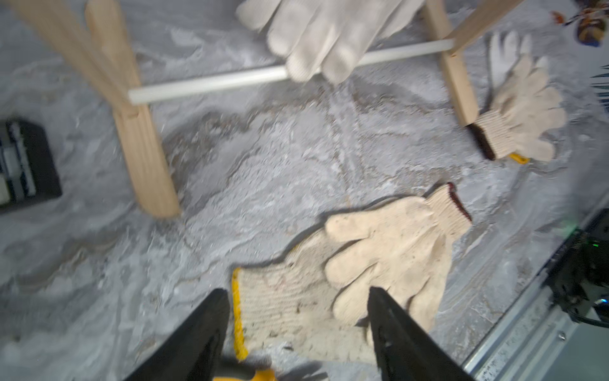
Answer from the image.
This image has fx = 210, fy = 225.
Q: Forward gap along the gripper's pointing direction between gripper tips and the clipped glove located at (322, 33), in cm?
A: That'd be 17.4 cm.
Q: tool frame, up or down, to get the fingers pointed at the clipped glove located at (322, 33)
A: Go up.
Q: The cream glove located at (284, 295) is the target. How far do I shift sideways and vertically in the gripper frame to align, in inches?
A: Move 0.6 in to the left and 4.4 in down.
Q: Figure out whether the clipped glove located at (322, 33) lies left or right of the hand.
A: Pretty sure it's right.
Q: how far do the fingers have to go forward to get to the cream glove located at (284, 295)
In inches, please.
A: 3.3 in forward.
